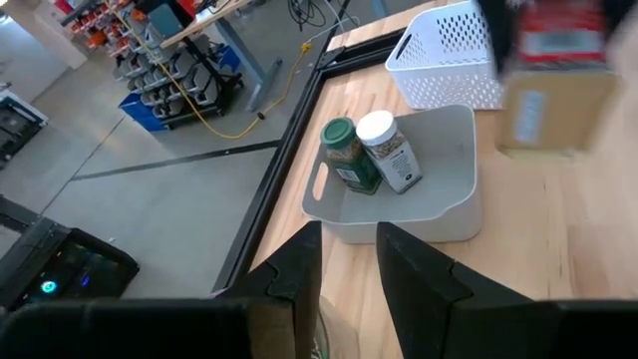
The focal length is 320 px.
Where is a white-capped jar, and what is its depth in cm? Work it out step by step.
Location: (384, 141)
Endpoints: (372, 161), (405, 140)
Span in the image = √((405 − 372)² + (161 − 140)²) = 39 px
Actual span ≈ 4.4 cm
Distance = focal length × actual span / span in the image = 320 × 4.4 / 39 = 36.1 cm
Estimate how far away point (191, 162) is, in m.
2.762
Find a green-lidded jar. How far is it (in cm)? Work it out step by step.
Location: (351, 161)
Endpoints: (330, 120), (368, 193)
Span in the image = √((368 − 330)² + (193 − 120)²) = 82 px
Actual span ≈ 10.9 cm
Distance = focal length × actual span / span in the image = 320 × 10.9 / 82 = 42.5 cm
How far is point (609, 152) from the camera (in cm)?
32.9
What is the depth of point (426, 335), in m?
0.068
